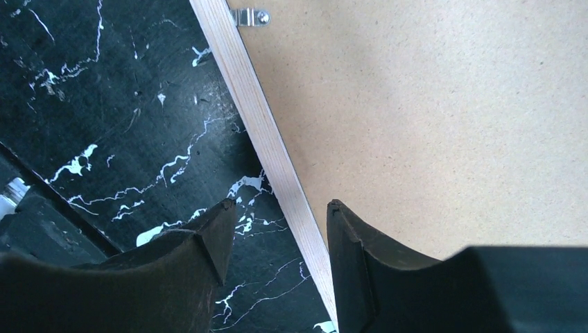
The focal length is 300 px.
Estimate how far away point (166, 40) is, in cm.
16.2
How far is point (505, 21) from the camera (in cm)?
15.5
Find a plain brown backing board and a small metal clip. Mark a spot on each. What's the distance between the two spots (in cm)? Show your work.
Plain brown backing board: pixel (425, 93), depth ~ 16.7 cm
Small metal clip: pixel (247, 16), depth ~ 15.0 cm
Gap in the image plane ~ 10.2 cm
Depth gap = 16.7 - 15.0 = 1.7 cm
Straight-line distance = sqrt(gap in the image plane**2 + depth gap**2) = sqrt(10.2**2 + 1.7**2) = 10.3 cm
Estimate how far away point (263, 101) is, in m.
0.16
